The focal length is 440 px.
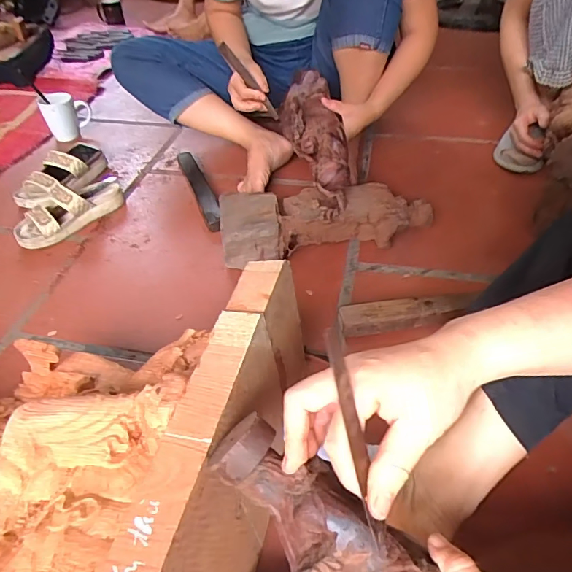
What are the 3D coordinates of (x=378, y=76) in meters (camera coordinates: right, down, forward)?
(0.185, -0.420, 0.889)

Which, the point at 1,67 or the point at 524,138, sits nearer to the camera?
the point at 524,138

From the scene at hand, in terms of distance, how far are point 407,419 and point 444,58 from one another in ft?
4.797

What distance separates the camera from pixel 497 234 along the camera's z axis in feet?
2.791

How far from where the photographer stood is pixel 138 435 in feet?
1.265

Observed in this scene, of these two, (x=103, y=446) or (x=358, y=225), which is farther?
(x=358, y=225)

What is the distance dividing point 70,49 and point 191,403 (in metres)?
1.797

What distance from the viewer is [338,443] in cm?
26.4

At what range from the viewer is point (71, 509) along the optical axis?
1.145 feet

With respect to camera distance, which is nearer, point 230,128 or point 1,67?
point 230,128

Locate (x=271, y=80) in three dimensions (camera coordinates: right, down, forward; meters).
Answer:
(-0.034, -0.492, 1.062)

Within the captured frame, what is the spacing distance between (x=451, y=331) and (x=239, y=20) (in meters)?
0.918

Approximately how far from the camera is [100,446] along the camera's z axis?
38.1cm

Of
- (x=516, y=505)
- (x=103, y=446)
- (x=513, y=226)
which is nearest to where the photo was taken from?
(x=103, y=446)

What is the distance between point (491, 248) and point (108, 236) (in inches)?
29.09

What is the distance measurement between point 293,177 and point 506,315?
0.773 meters

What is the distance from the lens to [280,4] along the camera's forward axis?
89.2 cm

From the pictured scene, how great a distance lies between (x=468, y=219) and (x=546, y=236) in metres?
0.408

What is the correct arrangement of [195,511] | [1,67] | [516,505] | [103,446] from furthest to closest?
[1,67], [516,505], [103,446], [195,511]

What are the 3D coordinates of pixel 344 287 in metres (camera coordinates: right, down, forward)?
(0.099, 0.003, 0.755)

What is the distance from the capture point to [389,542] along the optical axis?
278 mm

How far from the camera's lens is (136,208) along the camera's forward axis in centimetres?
94.6

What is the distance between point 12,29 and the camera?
5.575 feet
